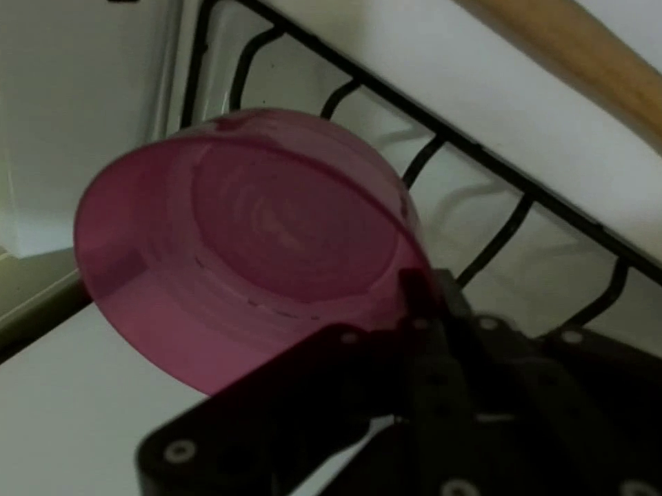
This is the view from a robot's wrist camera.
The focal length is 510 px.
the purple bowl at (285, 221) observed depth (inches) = 7.7
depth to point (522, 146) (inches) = 10.0
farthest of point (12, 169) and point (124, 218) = point (12, 169)
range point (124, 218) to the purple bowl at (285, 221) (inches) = 2.3
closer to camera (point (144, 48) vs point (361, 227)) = point (361, 227)
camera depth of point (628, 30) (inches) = 8.3
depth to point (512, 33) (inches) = 9.0
